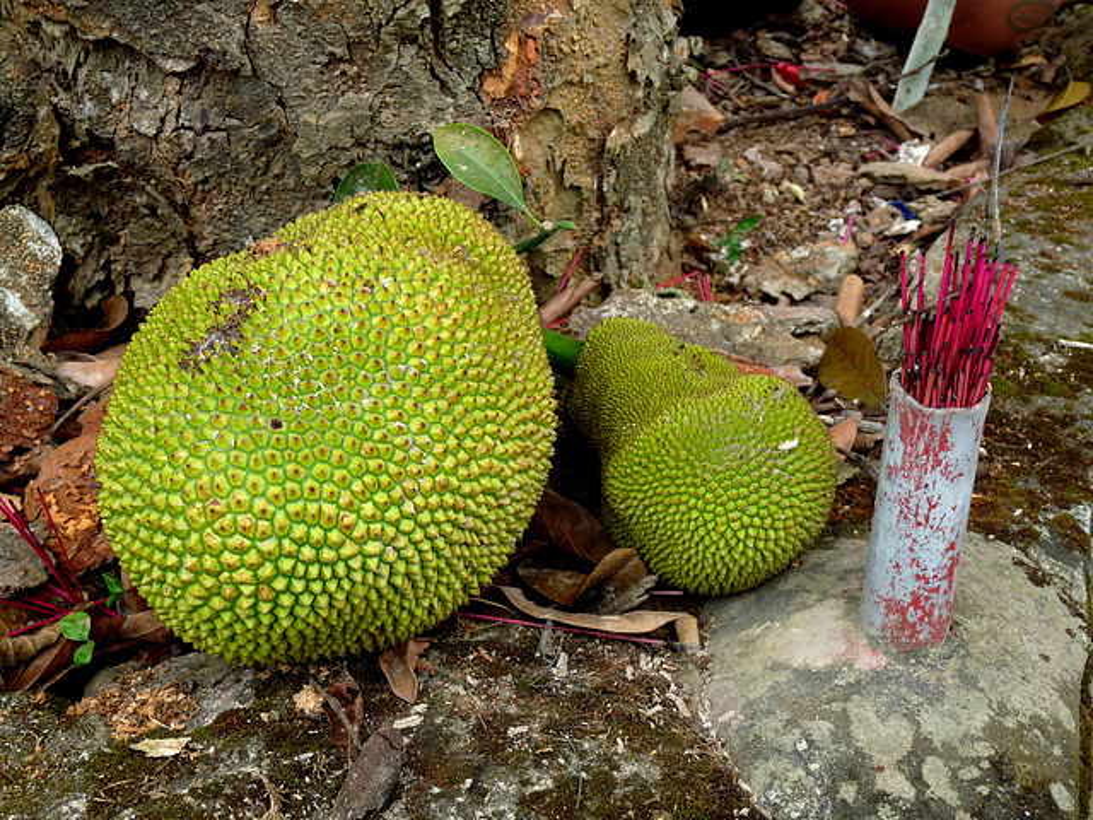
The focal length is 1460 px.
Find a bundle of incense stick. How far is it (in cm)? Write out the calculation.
Position in the image: (955, 328)
Endpoints: (933, 405), (981, 238)
Size in the image = √((981 − 933)² + (405 − 238)²) = 174 px
True size ≈ 10.5 cm
Depth = focal length × true size ÷ size in the image = 1460 × 10.5 ÷ 174 = 88.1 cm
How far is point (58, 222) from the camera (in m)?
1.216
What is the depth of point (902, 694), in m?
0.946
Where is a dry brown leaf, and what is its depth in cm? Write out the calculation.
Position in the image: (608, 620)
Endpoints: (499, 588), (697, 632)
Size in the image = √((697 − 499)² + (632 − 588)²) = 203 px
True size ≈ 14.7 cm
Depth = focal length × true size ÷ size in the image = 1460 × 14.7 ÷ 203 = 105.7 cm
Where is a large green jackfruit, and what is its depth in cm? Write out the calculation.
Position in the image: (332, 433)
Endpoints: (161, 617), (506, 245)
Size in the image = √((506 − 161)² + (617 − 245)²) = 507 px
True size ≈ 32.6 cm
Depth = focal length × true size ÷ size in the image = 1460 × 32.6 ÷ 507 = 93.9 cm
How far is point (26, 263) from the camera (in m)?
1.173
